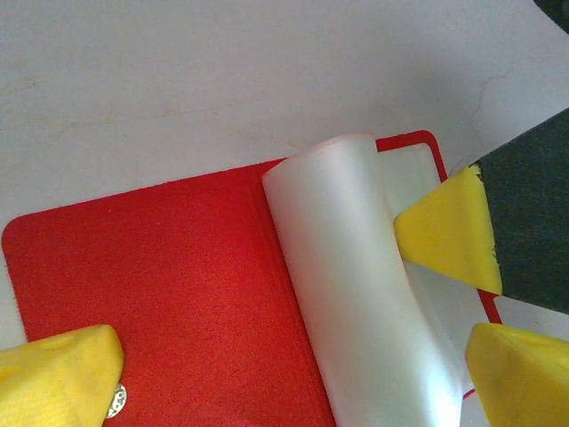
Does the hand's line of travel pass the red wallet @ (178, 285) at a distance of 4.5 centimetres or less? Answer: Yep
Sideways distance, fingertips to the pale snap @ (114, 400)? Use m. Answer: Left 0.048 metres
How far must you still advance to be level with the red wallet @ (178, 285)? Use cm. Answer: 1.6 centimetres
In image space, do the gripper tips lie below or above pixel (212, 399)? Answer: Above
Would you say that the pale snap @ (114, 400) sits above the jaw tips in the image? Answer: Nope
